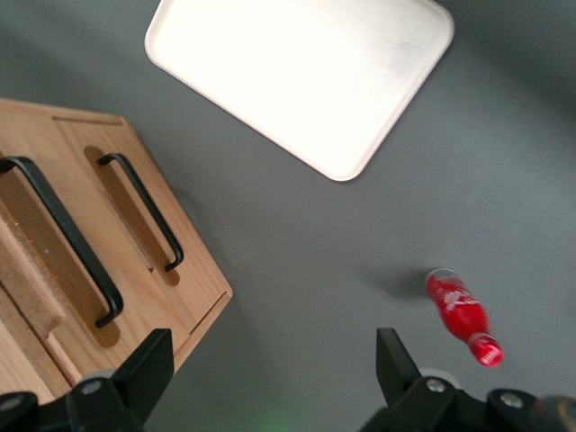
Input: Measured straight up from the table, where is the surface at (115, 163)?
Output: 0.117m
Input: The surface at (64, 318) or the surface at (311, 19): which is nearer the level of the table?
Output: the surface at (311, 19)
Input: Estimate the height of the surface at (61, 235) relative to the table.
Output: 0.273m
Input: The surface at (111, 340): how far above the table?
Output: 0.275m
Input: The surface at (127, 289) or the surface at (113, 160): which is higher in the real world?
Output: the surface at (127, 289)
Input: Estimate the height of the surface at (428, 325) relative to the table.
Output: 0.000m
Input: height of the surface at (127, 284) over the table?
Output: 0.216m
